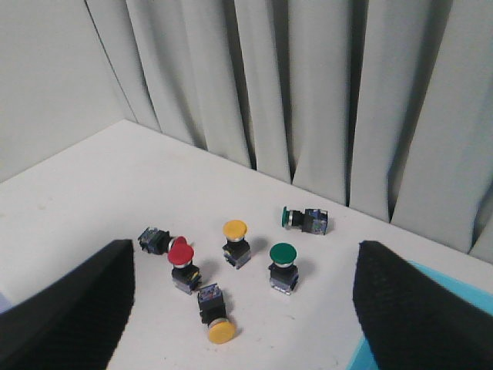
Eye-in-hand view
- width (the yellow button at pixel x=221, y=333): 3.7 centimeters
- straight-line distance the yellow button at pixel x=221, y=333 to the red button at pixel x=180, y=254: 12.3 centimeters
- the yellow button at pixel x=221, y=333 distance from viewpoint: 51.4 centimeters
